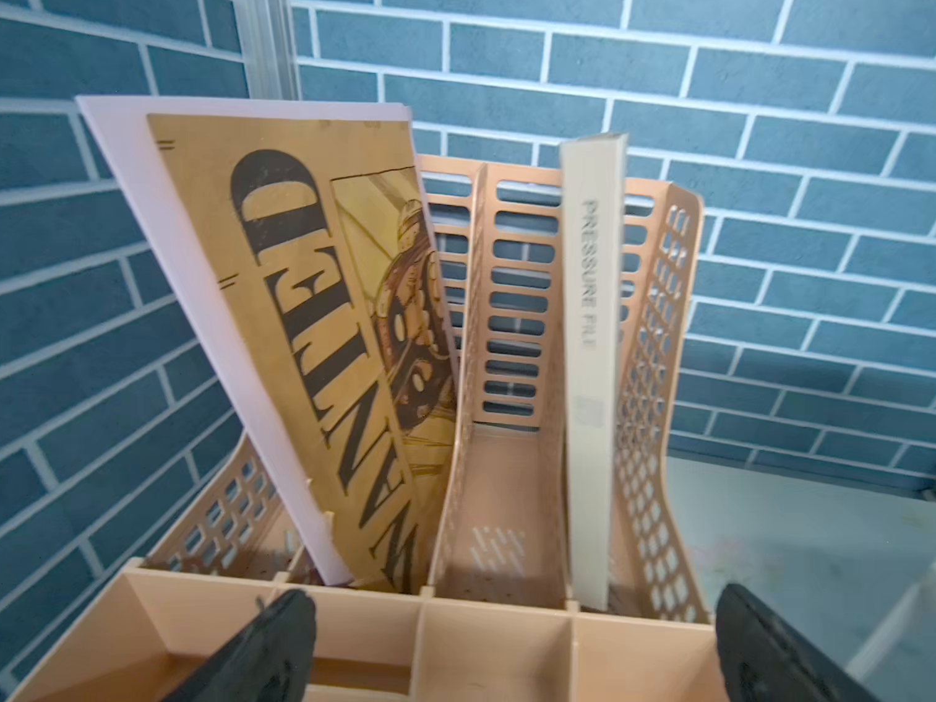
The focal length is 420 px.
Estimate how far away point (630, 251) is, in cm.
39.1
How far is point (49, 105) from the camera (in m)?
0.240
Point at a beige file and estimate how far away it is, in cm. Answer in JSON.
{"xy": [588, 357], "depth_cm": 17.0}
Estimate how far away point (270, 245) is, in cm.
18.3
